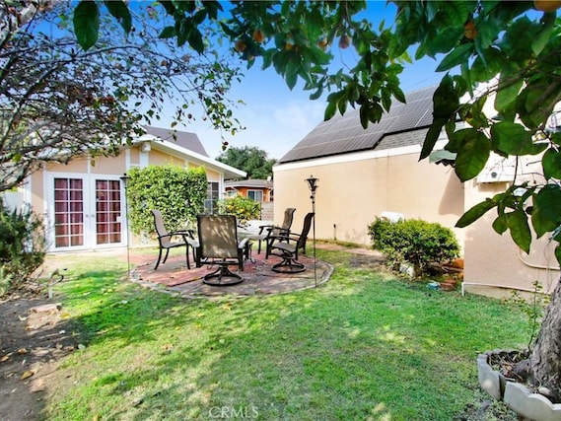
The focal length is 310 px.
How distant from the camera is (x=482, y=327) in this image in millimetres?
3816

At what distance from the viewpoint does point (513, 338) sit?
11.4ft

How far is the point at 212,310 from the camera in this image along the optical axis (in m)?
4.62

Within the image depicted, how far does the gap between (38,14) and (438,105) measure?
11.3ft

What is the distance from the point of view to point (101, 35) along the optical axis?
127 inches

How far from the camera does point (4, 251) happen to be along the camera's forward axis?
349 cm

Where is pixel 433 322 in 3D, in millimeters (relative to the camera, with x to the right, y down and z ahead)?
(2030, 1491, 4024)

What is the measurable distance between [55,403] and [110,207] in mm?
9445

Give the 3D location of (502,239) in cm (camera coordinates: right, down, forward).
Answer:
(351, 45, 476)

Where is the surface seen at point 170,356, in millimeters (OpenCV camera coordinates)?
(-1146, 1520, 3265)

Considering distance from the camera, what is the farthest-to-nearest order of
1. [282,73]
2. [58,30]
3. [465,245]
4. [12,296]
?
[465,245], [12,296], [58,30], [282,73]

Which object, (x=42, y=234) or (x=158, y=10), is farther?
(x=42, y=234)

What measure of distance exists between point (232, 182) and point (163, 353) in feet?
103

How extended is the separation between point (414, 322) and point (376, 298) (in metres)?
1.05

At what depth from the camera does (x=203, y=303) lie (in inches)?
194

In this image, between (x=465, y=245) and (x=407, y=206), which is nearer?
(x=465, y=245)

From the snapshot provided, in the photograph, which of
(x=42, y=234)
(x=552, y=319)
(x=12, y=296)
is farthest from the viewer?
(x=42, y=234)

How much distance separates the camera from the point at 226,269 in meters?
6.17

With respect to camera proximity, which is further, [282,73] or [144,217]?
[144,217]

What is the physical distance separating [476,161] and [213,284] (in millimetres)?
5442

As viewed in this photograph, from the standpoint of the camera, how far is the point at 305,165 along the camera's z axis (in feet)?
43.4

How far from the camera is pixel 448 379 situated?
8.98ft

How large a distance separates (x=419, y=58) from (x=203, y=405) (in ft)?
8.92
